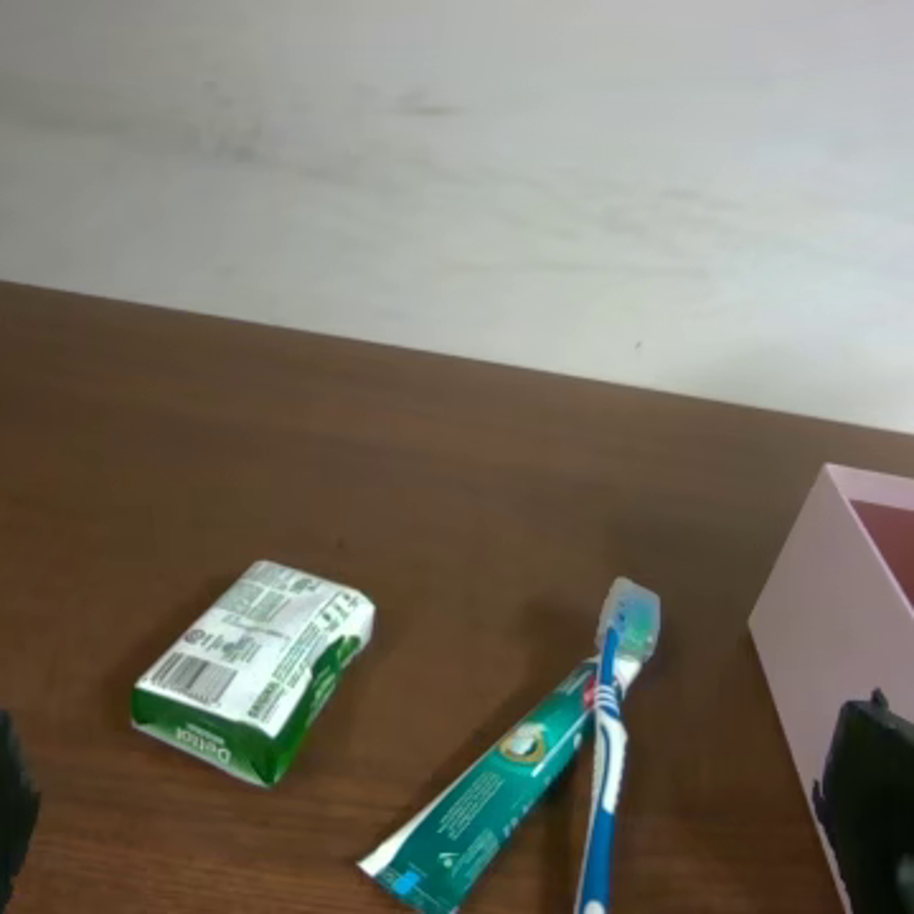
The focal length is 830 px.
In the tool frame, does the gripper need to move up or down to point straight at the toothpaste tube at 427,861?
The gripper should go down.
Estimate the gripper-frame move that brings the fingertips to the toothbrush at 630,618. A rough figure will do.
Shift 3 inches to the right, 5 inches down and 8 inches forward.
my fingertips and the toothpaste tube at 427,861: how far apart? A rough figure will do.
Close to 7 inches.
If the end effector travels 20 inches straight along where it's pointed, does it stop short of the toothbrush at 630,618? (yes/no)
no
